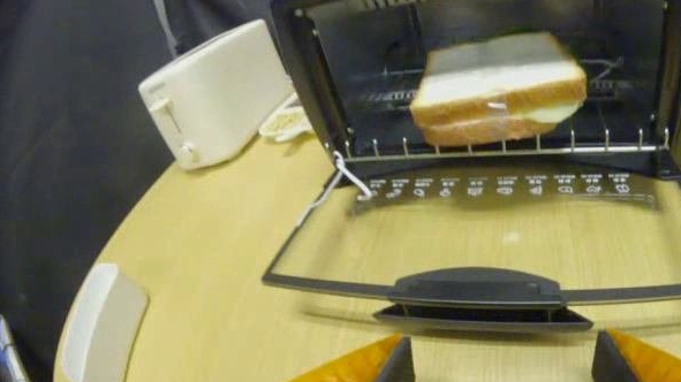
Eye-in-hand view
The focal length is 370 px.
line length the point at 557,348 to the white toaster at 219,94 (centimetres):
48.3
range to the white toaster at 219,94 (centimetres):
46.7
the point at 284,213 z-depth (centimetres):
36.5
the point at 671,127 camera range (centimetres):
17.2
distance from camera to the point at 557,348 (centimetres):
15.5
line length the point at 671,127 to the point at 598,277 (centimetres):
13.5
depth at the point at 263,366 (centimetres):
22.8
